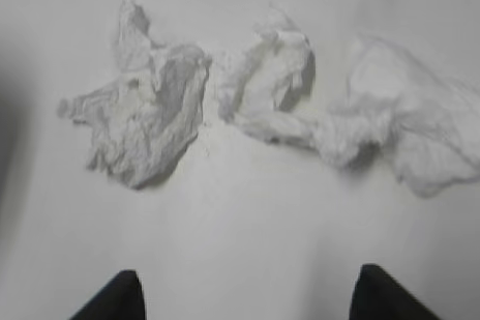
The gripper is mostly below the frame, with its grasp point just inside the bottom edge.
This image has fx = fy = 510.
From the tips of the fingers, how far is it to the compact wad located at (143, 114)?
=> 167 millimeters
